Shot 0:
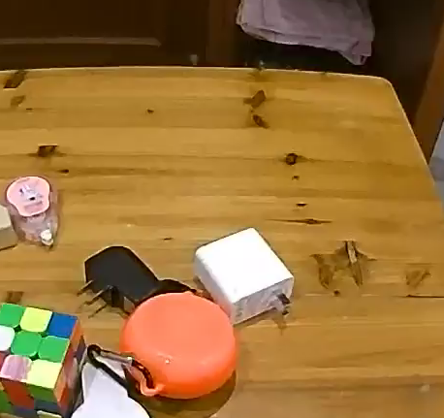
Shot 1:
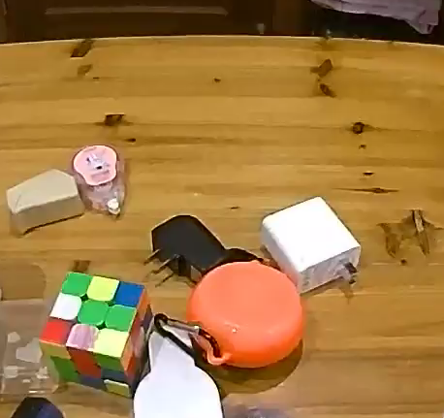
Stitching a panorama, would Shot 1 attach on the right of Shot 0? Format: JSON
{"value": "no"}
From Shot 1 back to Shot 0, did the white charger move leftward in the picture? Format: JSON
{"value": "yes"}
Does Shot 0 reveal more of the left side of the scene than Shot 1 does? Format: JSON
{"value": "no"}
